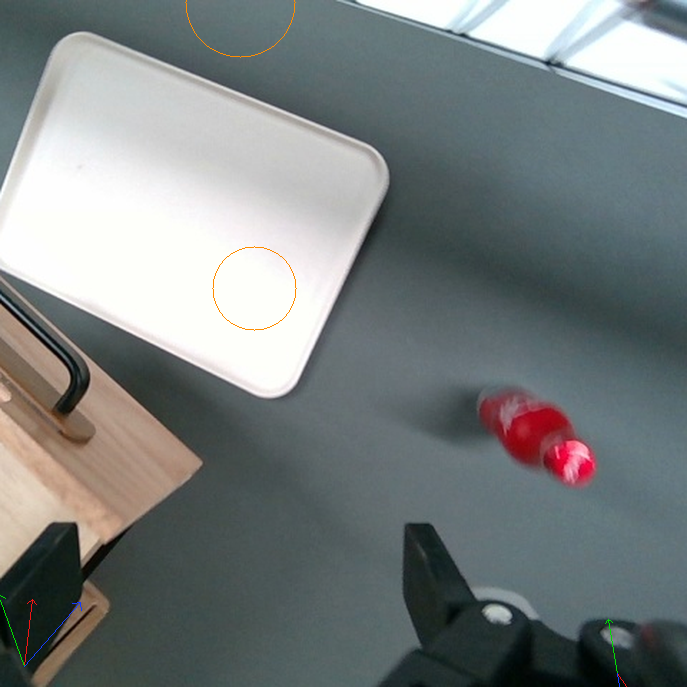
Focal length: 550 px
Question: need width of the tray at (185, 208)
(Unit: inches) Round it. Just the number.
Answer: 11

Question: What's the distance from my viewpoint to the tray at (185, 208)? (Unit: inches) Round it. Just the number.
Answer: 23

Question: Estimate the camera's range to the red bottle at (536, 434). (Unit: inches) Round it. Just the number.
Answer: 16

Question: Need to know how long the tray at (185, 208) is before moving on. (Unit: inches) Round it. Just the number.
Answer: 15

